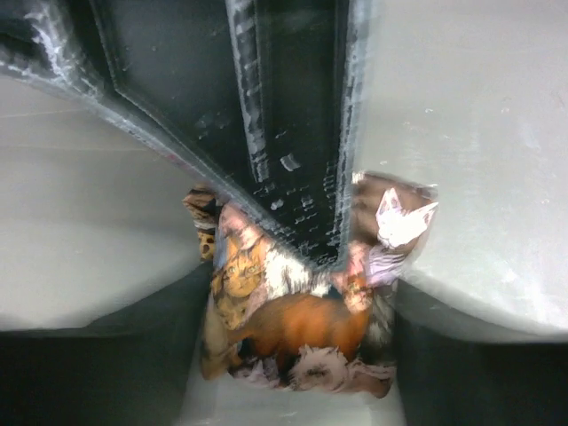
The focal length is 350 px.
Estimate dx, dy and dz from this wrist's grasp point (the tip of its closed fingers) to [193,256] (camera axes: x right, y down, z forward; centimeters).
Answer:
(-4.3, 0.0, 0.4)

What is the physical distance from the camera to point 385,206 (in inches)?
3.85

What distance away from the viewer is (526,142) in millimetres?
158

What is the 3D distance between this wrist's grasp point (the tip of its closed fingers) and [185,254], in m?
0.047

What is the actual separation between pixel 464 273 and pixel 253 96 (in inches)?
4.94

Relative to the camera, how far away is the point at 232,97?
78mm

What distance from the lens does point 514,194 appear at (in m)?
0.156

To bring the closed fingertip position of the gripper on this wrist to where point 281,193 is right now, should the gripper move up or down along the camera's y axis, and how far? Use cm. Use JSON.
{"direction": "up", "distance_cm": 2.4}

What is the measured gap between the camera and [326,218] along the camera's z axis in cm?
9.7

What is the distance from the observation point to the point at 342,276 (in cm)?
9.8

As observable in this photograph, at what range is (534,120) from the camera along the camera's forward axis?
0.159 metres

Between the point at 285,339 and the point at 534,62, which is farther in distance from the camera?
the point at 534,62

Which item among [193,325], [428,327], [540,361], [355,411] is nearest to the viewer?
[540,361]

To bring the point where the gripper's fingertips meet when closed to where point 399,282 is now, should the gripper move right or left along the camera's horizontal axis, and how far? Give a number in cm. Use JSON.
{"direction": "right", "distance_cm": 3.2}

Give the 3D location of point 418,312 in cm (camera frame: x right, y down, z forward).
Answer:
(3.0, 2.3, 8.0)

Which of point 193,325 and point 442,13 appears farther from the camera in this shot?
point 442,13

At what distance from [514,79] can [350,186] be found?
12.4cm

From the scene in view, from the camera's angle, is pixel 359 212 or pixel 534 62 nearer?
pixel 359 212

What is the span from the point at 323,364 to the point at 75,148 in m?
0.142

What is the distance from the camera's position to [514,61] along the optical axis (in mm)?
161

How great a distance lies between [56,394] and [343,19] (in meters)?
0.080

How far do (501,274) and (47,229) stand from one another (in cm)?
20.4

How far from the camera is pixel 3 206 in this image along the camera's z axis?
0.507 ft

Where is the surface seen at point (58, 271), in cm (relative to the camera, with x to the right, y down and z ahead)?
(-10.2, 2.6, 15.2)

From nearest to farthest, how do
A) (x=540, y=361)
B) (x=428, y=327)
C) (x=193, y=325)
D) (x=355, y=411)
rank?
(x=540, y=361)
(x=428, y=327)
(x=193, y=325)
(x=355, y=411)

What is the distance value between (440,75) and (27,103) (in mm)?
193

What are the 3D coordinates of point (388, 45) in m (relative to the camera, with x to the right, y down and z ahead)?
(0.047, -0.079, 0.162)
